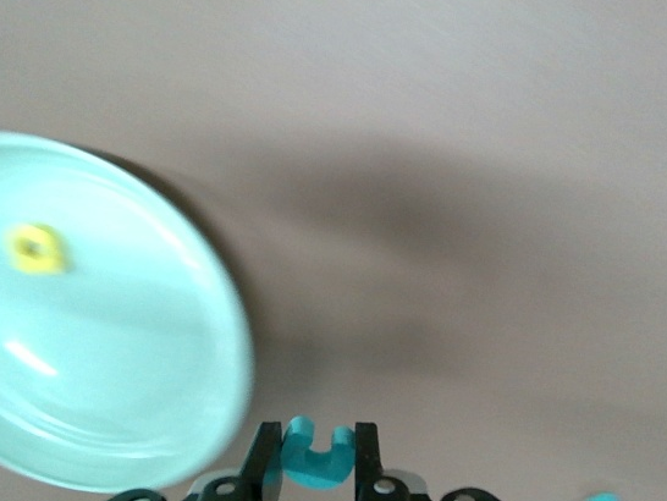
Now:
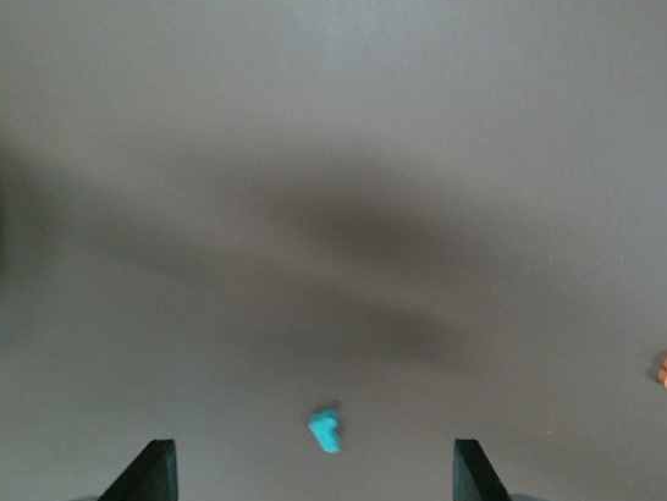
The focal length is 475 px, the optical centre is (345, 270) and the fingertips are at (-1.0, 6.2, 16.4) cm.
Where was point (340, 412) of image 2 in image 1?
[617, 495]
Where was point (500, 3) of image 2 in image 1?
out of view
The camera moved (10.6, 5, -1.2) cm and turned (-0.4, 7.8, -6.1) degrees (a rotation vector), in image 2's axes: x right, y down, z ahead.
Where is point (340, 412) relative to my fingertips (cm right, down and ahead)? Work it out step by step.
Same point in image 1: (617, 495)
Lens distortion: small
With the camera's turn undone = (617, 495) rotated by (0.4, -7.8, 6.1) degrees = (513, 500)
Shift in x = 513 - 340 = 173 px
Pixels from centre = 513 - 345 = 168 px
Depth = (focal length · move right - pixels from centre · move ahead) / shift = (475 · 10.6 - 168 · (-1.2)) / 173 = (5035 - (-201.6)) / 173 = 5236.6 / 173 = 30.3 cm
Right of the camera = (x - centre x) · depth / focal length = (340 - 345) · 30.3 / 475 = -0.3 cm
Down from the camera = (y - centre y) · depth / focal length = (412 - 270) · 30.3 / 475 = 9.1 cm
Offset = (right, down, depth) - fingertips = (-0.3, 9.1, 30.3) - (-1.0, 6.2, 16.4) = (0.7, 2.9, 13.9) cm
Between the fingers? no
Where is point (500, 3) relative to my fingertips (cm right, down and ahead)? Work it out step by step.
Same point in image 1: out of view, so can't triangulate
Depth ≈ 21.4 cm
Right of the camera ≈ 7.0 cm
Down from the camera ≈ -12.2 cm
Offset = (right, down, depth) - fingertips = (7.0, -12.2, 21.4) - (-1.0, 6.2, 16.4) = (8.0, -18.4, 5.0) cm
Between the fingers? no
